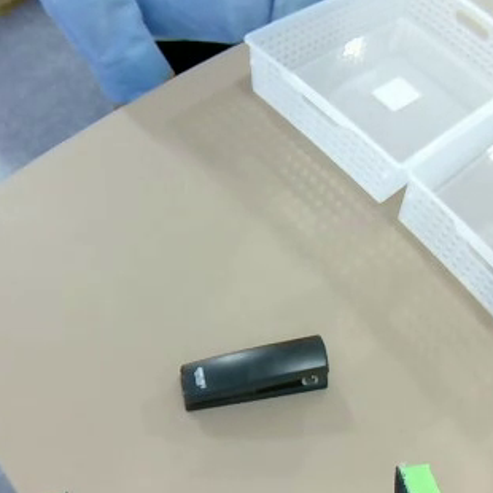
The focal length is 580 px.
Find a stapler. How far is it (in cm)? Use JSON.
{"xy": [256, 372], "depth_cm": 43.4}
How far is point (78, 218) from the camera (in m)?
0.541
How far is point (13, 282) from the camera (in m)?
0.518
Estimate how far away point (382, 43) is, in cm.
62.8
